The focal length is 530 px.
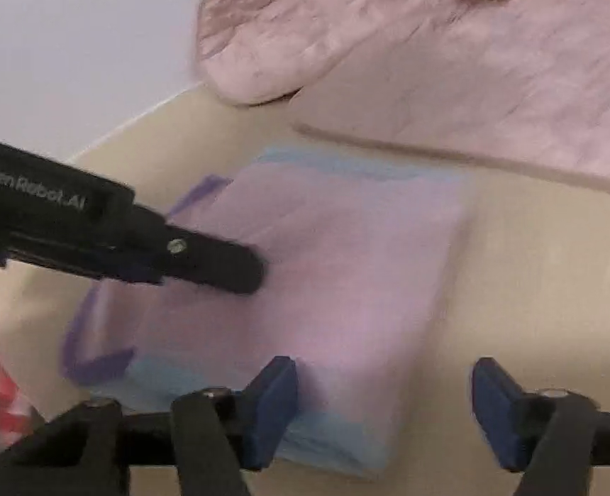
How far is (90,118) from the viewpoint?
492mm

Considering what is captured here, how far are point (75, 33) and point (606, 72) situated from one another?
0.49 meters

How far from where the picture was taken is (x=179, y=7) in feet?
1.73

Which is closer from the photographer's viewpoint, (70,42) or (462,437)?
(462,437)

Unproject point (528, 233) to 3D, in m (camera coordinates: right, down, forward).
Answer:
(0.113, -0.007, 0.251)

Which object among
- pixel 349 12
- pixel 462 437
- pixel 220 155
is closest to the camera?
pixel 462 437

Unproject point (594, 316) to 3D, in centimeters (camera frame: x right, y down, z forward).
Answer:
(12.2, 3.0, 20.0)

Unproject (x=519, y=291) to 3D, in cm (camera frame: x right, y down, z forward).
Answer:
(9.6, 2.0, 22.3)

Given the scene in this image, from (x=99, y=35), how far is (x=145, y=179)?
18.9cm

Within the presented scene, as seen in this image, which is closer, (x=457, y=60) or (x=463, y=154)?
(x=463, y=154)

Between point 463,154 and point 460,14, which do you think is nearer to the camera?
point 463,154

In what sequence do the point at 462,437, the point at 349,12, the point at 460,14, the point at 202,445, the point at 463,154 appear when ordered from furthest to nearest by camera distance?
1. the point at 349,12
2. the point at 460,14
3. the point at 463,154
4. the point at 462,437
5. the point at 202,445

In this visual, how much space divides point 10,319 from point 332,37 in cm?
44.5

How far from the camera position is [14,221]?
14.4 cm

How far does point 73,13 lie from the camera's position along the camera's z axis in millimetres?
440

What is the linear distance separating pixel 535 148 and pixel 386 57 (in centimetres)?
20.4

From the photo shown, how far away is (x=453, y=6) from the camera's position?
0.56 metres

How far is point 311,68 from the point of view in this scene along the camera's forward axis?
48.1cm

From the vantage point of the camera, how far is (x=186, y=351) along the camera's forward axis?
0.18 metres

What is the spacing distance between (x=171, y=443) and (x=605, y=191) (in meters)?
0.27

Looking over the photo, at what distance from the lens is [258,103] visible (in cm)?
46.8

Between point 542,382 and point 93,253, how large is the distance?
0.17 metres

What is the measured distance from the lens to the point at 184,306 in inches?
8.23
